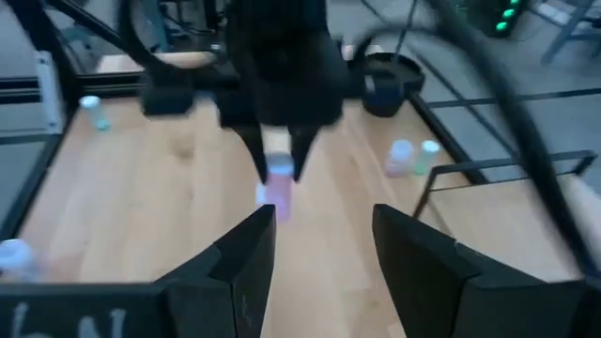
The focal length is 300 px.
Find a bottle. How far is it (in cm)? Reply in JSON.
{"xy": [397, 167], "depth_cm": 52.9}
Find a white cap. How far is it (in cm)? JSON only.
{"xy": [430, 146], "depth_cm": 50.9}
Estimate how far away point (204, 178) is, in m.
0.513
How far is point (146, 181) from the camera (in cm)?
50.1
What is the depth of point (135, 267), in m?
0.401
